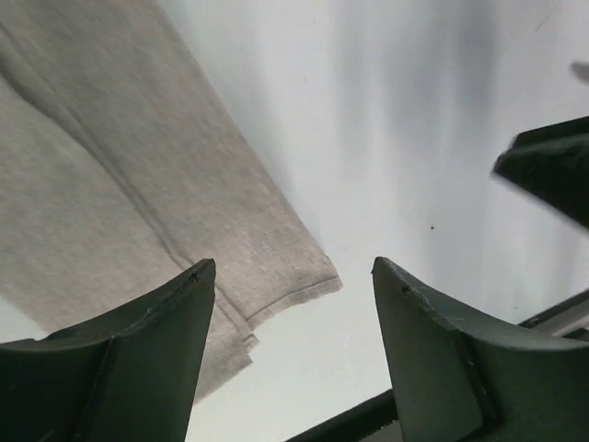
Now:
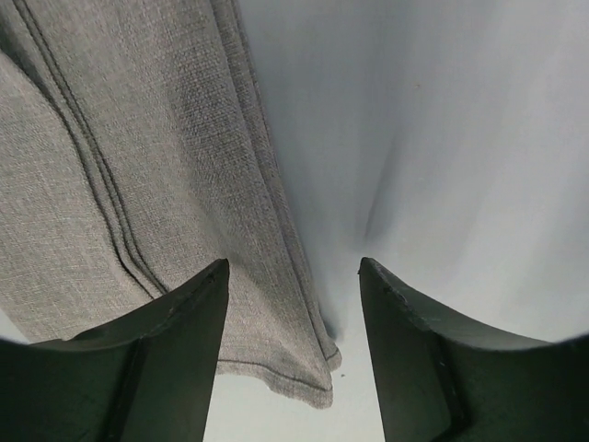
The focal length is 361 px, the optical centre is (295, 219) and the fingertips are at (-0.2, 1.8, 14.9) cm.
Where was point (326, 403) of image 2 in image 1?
[340, 284]
